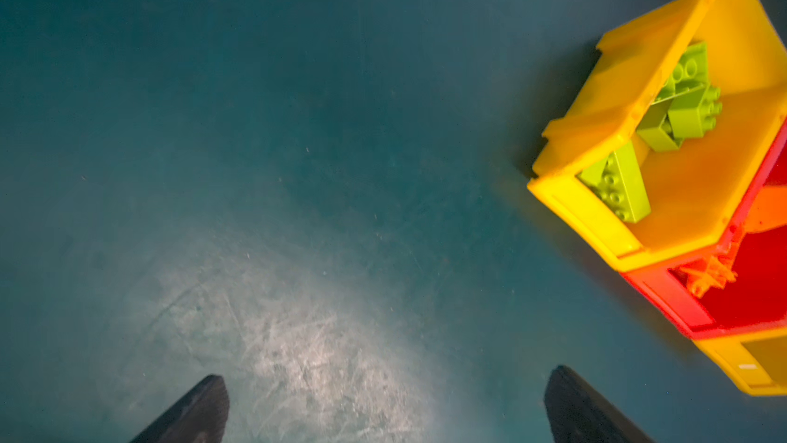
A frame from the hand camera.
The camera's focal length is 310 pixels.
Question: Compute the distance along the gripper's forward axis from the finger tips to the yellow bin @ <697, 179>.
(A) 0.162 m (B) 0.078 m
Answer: A

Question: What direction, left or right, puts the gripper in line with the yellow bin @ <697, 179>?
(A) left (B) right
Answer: B

